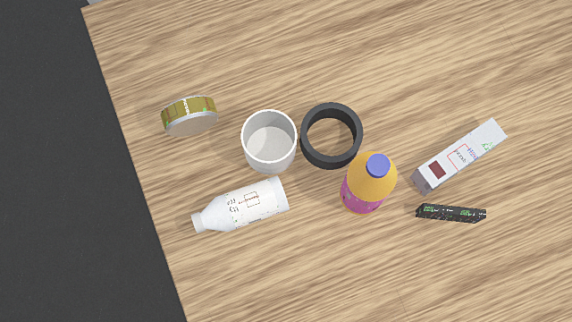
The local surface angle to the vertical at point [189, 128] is 0 degrees.
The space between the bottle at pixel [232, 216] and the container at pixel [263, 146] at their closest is 0.9 centimeters.
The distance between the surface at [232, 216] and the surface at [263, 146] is 13.5 centimeters.
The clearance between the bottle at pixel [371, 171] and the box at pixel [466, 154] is 4.7 centimeters.
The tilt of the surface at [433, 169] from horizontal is 0 degrees.
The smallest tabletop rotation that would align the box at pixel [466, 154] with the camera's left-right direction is 34 degrees.
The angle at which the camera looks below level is 76 degrees.
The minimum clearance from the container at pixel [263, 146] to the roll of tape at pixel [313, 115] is 0.7 centimeters.
